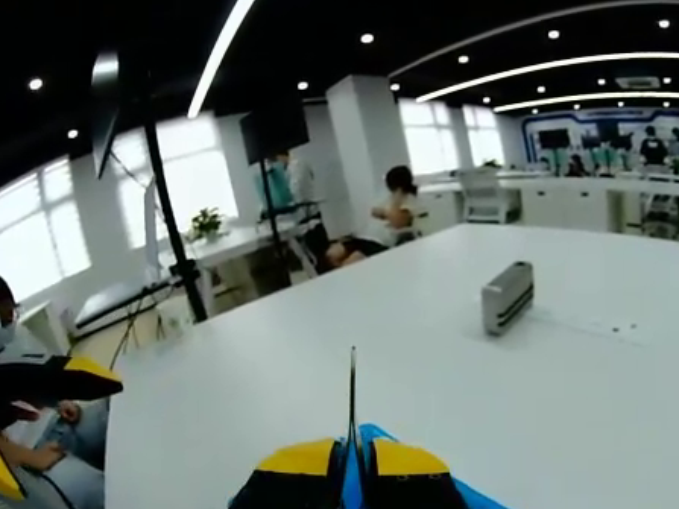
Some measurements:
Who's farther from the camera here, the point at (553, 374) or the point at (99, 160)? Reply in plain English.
It's the point at (99, 160).
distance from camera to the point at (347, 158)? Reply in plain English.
The camera is 4306mm from the point at (347, 158).
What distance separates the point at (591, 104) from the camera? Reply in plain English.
The point at (591, 104) sits about 4024mm away.
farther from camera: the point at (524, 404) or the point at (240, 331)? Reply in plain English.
The point at (240, 331) sits farther back.
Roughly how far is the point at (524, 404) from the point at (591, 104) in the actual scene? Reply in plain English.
I get 6508mm.
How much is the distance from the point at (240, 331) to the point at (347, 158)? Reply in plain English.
About 4024mm, straight-line.
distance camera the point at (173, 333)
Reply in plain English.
It's 572mm away.
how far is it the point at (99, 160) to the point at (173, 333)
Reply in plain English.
About 645mm, straight-line.
